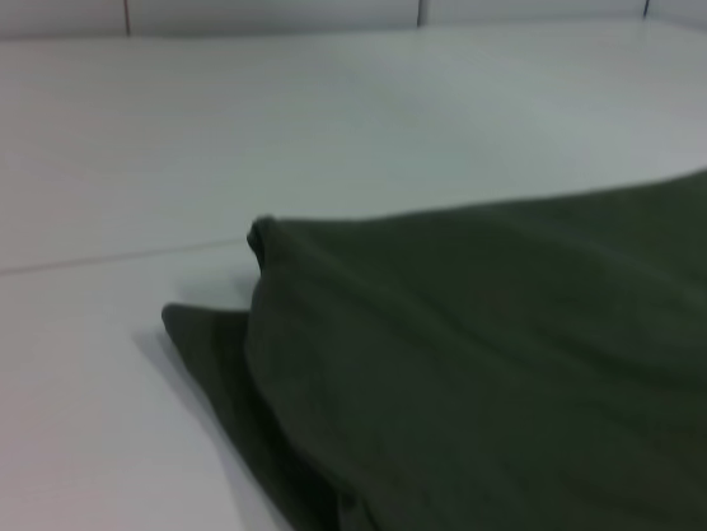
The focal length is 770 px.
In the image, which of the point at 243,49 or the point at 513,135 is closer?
the point at 513,135

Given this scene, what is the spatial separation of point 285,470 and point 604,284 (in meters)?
0.208

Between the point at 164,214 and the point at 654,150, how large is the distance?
0.384 meters

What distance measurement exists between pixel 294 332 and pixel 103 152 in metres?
0.308

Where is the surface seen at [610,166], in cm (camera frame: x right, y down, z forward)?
(19.0, -7.3, 58.0)

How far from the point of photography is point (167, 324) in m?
0.343

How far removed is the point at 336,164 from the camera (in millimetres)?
560

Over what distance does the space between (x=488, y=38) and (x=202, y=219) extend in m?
0.675

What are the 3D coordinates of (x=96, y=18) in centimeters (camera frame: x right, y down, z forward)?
(-30.4, -29.2, 92.2)

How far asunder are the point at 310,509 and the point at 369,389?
55mm

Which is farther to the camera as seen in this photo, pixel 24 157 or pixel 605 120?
pixel 605 120

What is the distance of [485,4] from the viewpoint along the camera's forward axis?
1.118 metres

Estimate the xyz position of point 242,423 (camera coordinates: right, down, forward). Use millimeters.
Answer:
(-41, 59, 287)

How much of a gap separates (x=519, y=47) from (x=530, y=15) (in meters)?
0.210

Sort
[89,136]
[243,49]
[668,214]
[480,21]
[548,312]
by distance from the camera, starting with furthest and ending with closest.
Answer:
[480,21] → [243,49] → [89,136] → [668,214] → [548,312]

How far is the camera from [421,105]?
2.367ft

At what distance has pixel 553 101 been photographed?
29.50 inches

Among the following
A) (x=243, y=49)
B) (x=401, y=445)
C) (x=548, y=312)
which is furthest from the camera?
(x=243, y=49)

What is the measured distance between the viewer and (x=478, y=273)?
1.312 feet

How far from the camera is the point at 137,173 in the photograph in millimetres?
528

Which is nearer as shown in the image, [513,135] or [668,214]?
[668,214]

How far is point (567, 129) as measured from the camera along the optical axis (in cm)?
66.4

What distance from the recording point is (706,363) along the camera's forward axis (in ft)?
1.084
